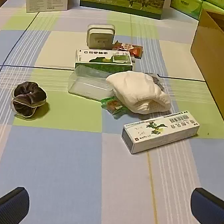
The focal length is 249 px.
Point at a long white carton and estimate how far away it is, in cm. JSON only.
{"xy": [160, 131], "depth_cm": 37.1}
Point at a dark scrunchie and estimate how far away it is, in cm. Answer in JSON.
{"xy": [29, 100], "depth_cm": 37.6}
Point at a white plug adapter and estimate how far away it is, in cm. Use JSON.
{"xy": [101, 35], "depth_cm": 52.7}
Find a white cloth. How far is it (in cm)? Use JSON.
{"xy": [139, 92], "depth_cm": 40.0}
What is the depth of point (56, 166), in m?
0.34
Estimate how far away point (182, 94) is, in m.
0.49
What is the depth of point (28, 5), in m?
0.66
